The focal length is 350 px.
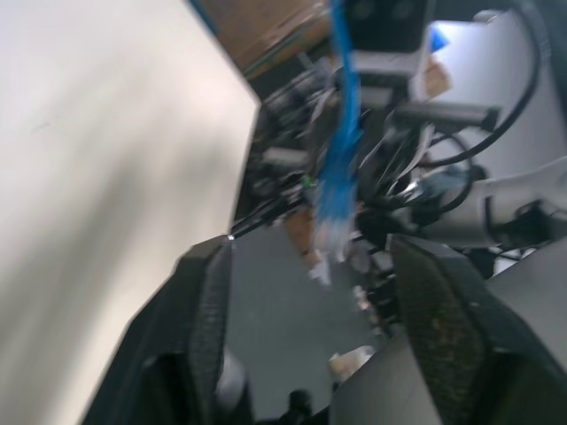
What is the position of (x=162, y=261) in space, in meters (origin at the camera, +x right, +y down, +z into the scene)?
(-0.080, 0.031, 0.230)

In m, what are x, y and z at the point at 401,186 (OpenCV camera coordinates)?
(0.088, -0.021, 0.259)

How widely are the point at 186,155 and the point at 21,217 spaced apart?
17.5 centimetres

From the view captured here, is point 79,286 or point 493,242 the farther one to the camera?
point 493,242

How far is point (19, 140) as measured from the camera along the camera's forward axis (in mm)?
177

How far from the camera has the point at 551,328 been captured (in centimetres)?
20.4

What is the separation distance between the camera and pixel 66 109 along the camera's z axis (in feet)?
0.71

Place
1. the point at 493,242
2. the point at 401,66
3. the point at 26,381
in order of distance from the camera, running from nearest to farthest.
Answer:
the point at 26,381
the point at 401,66
the point at 493,242

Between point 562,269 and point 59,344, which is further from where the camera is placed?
point 562,269

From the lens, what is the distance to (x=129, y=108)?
10.99 inches

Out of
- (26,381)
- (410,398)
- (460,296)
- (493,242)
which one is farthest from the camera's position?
(493,242)

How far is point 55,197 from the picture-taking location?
0.18 metres

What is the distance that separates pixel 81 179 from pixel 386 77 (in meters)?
0.18

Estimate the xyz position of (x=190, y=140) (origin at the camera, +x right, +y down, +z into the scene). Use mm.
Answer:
(-92, -74, 346)

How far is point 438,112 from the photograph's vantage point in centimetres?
16.5

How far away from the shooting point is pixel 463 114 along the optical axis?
6.34 inches

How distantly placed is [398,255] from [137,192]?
0.642 ft

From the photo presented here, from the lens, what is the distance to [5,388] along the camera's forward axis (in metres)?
0.12

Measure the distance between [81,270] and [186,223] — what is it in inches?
4.09

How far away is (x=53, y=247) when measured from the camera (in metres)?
0.17

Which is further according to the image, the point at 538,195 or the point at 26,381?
the point at 538,195

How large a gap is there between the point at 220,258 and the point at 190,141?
0.935 ft

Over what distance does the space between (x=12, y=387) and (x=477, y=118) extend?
0.22 metres
